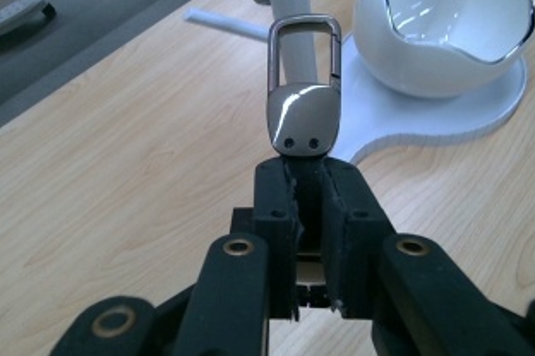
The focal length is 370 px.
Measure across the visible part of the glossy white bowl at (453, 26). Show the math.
Physical size ~ 12.6 cm
Opposite edges: (354, 30), (530, 30)
Size in the image = 530 - 354 = 176 px
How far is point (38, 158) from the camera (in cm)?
37.5
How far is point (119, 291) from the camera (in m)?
0.28
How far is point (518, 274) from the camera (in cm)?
24.5
